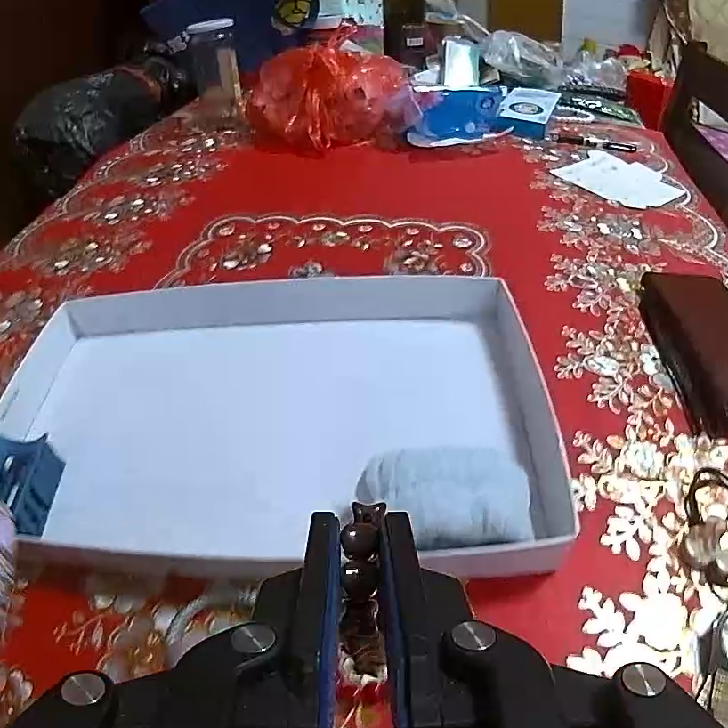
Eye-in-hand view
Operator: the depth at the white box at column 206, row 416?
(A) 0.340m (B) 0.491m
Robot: A
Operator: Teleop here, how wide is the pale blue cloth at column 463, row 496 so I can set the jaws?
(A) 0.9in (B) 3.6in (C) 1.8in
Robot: C
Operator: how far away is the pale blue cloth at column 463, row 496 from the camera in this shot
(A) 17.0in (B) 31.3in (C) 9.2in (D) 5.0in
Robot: C
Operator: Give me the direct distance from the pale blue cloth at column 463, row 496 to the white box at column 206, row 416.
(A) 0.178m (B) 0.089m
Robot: A
